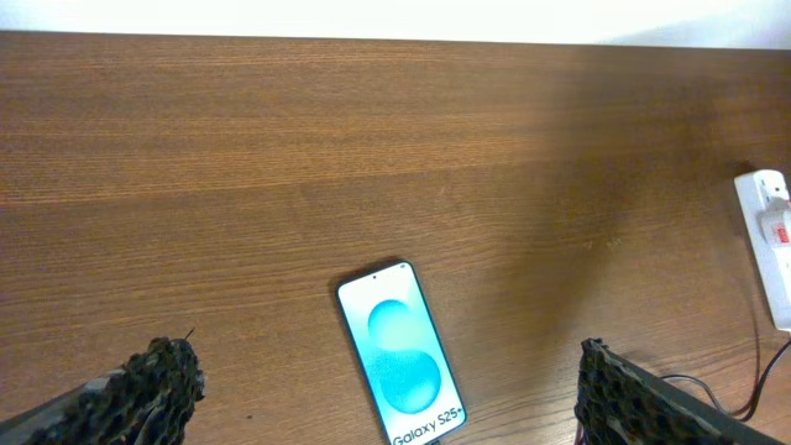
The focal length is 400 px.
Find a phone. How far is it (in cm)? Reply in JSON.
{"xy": [413, 388], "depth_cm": 35.4}
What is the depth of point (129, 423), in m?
0.071
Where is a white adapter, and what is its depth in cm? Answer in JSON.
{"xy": [761, 189], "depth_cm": 51.9}
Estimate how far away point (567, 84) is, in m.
0.487
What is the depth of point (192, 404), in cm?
9.3
